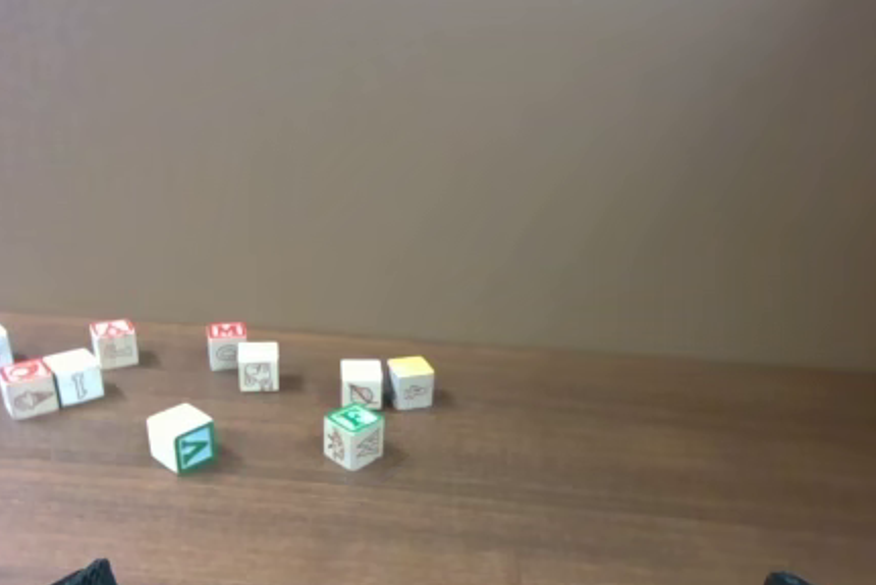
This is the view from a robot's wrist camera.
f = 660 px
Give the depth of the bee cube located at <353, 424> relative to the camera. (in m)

Around 0.433 meters.

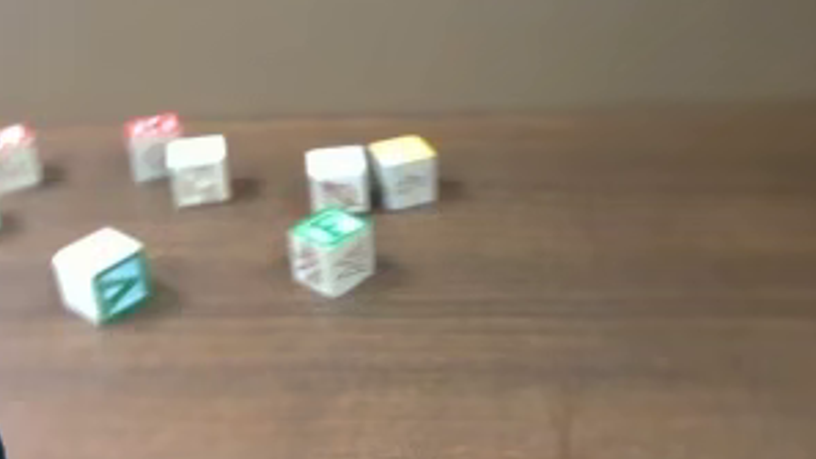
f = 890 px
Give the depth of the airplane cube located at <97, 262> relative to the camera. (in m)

Around 0.415 meters.

